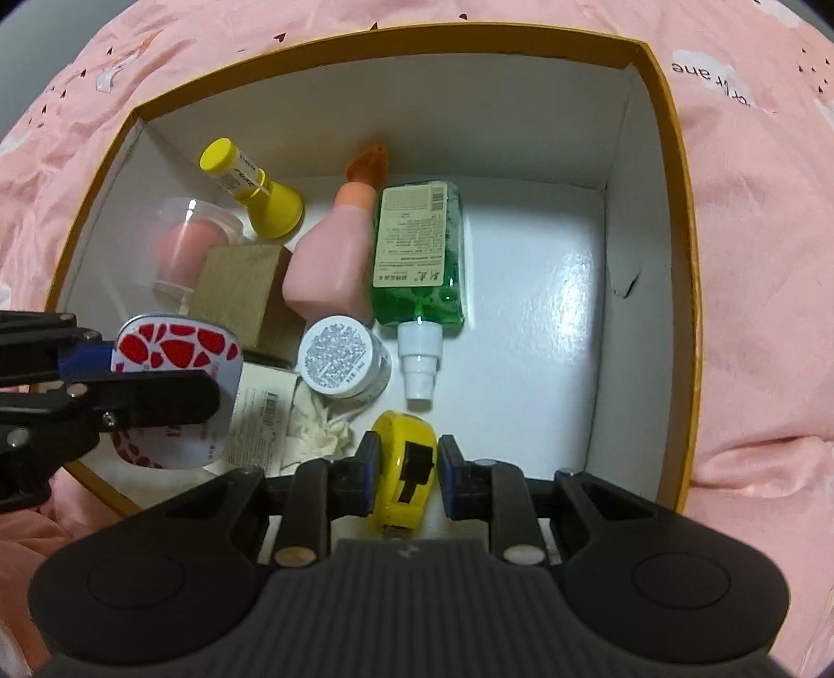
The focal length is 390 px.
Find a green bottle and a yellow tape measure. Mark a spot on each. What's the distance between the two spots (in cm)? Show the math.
Green bottle: at (418, 264), depth: about 18.9 cm
Yellow tape measure: at (409, 441), depth: about 13.8 cm
Difference across the image: about 7.5 cm
Depth difference = 18.9 - 13.8 = 5.1 cm
Distance = sqrt(difference across the image^2 + depth difference^2) = sqrt(7.5^2 + 5.1^2) = 9.1 cm
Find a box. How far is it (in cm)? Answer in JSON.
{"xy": [574, 359], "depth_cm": 18.8}
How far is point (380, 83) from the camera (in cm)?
15.7
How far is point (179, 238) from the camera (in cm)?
21.4
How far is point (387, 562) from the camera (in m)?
0.052
